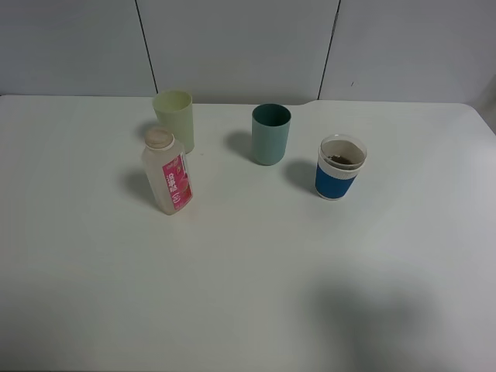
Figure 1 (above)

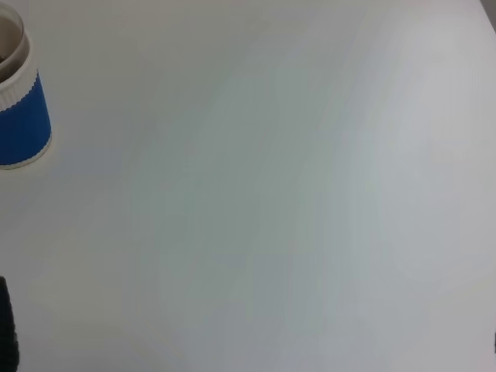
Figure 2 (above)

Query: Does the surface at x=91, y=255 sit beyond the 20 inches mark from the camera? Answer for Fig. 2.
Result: No.
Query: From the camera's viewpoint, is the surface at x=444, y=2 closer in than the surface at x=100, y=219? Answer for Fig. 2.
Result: No.
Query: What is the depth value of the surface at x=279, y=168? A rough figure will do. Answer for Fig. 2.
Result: It's about 17 inches away.
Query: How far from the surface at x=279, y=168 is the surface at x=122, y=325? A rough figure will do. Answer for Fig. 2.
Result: roughly 6 inches
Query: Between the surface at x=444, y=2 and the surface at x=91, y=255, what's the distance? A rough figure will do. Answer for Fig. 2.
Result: approx 16 inches
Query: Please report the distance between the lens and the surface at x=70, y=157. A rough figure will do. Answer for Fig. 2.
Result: Its depth is about 17 inches.
